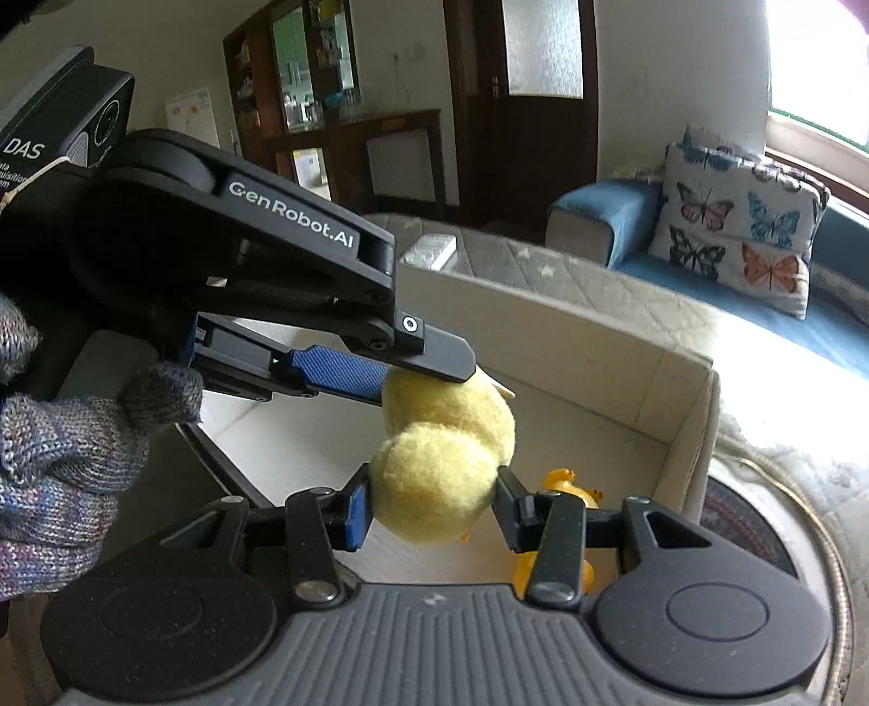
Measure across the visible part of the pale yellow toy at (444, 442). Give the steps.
Real size ≈ 5.3 cm
Opposite edges: (428, 543), (454, 383)
Size in the image = sqrt((454 - 428)^2 + (543 - 383)^2) = 162 px
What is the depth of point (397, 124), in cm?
191.2
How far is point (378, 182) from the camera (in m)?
2.677
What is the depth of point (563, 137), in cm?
179.9
